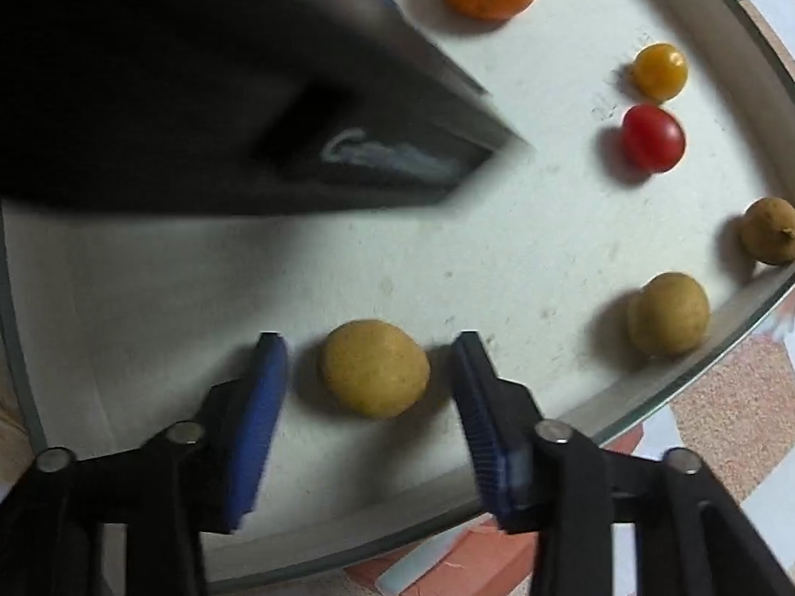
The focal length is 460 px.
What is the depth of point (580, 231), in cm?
13.4
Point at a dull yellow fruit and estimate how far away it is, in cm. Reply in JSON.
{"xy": [371, 365], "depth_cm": 10.9}
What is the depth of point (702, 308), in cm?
10.5
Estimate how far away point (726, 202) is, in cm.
13.5
